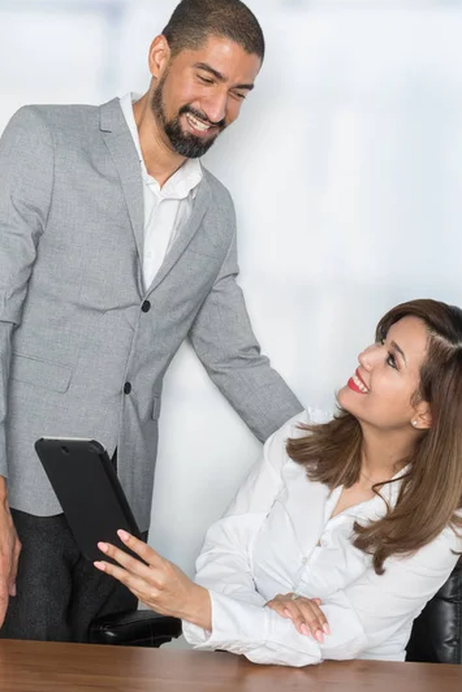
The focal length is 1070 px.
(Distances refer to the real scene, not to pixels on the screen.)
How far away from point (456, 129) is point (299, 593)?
1379 millimetres

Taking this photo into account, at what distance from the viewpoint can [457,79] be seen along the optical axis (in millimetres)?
2919

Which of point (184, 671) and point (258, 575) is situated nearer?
point (184, 671)

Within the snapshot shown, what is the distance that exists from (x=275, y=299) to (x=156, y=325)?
0.51m

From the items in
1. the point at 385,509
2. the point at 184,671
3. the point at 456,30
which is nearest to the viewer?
the point at 184,671

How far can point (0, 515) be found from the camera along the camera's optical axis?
2.16 meters

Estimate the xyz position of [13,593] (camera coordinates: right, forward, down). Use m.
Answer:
(-0.44, 2.19, 0.50)

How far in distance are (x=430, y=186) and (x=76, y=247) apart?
105 centimetres

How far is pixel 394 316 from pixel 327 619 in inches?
28.4

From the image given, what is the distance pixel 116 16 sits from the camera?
2920 millimetres

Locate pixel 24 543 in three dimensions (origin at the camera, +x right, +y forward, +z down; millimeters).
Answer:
(-483, 2511, 460)

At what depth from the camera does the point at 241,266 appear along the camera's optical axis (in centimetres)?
301

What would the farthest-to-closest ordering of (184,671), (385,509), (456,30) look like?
1. (456,30)
2. (385,509)
3. (184,671)

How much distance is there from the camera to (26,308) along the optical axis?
2.48 meters

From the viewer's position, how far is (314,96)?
9.61 ft

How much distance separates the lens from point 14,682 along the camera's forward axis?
1.67 metres

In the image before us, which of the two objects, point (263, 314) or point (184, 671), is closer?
point (184, 671)

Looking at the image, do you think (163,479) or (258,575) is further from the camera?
(163,479)

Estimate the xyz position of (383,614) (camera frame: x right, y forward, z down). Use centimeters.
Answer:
(30, 213, 53)

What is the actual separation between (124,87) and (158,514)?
121 cm

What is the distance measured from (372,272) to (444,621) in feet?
3.56

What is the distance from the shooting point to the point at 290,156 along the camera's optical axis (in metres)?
2.97

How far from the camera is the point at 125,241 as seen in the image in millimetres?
2534
